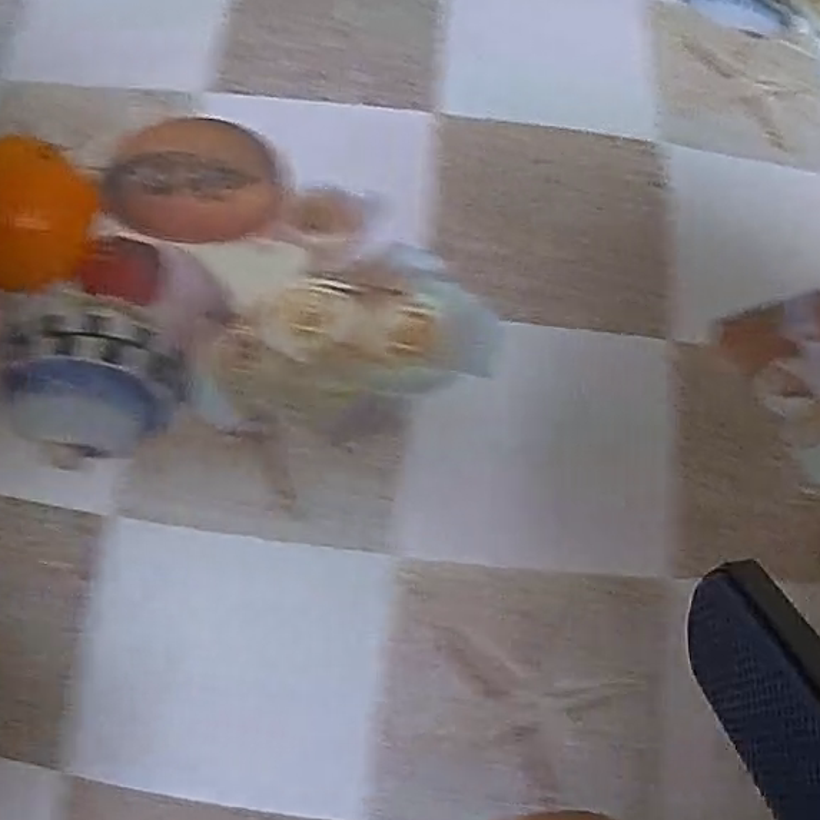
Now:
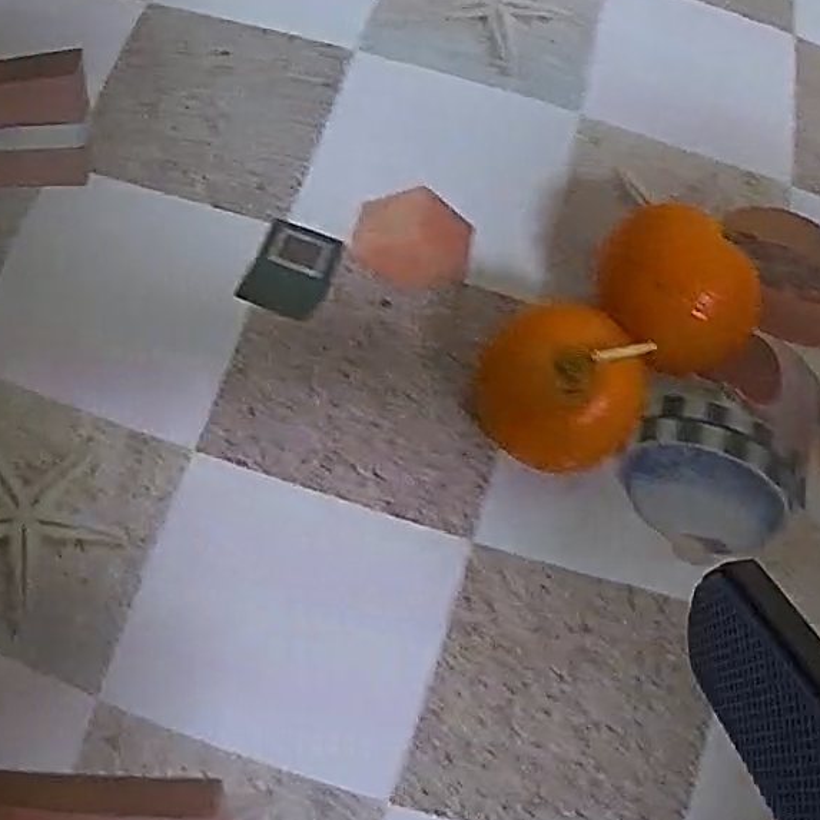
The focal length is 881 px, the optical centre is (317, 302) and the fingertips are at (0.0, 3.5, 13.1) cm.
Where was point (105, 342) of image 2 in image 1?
out of view
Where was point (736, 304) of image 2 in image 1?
[69, 215]
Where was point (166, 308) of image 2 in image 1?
out of view
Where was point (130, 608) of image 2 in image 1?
out of view
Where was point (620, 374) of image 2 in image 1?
out of view
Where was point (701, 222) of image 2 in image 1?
[22, 145]
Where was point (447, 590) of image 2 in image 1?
out of view
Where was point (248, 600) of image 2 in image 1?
out of view
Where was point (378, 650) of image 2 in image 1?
out of view
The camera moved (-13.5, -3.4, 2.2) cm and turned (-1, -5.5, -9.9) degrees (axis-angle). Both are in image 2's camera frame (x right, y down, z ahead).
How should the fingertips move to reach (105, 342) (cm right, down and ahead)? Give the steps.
Match in image 1: out of view, so can't triangulate
Estimated depth ≈ 21.2 cm
Right of the camera = (x − centre x) × depth / focal length = (105 − 317) × 21.2 / 881 = -5.1 cm
Down from the camera = (y − centre y) × depth / focal length = (342 − 302) × 21.2 / 881 = 1.0 cm
From the fingertips = (right, down, depth) − fingertips = (-5.1, 1.0, 21.2) − (0.0, 3.5, 13.1) = (-5.1, -2.5, 8.1) cm
Between the fingers? no
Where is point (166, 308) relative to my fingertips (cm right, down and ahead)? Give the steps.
Match in image 1: out of view, so can't triangulate
Estimated depth ≈ 21.6 cm
Right of the camera = (x − centre x) × depth / focal length = (166 − 317) × 21.6 / 881 = -3.7 cm
Down from the camera = (y − centre y) × depth / focal length = (308 − 302) × 21.6 / 881 = 0.1 cm
From the fingertips = (right, down, depth) − fingertips = (-3.7, 0.1, 21.6) − (0.0, 3.5, 13.1) = (-3.7, -3.4, 8.5) cm
Between the fingers? no
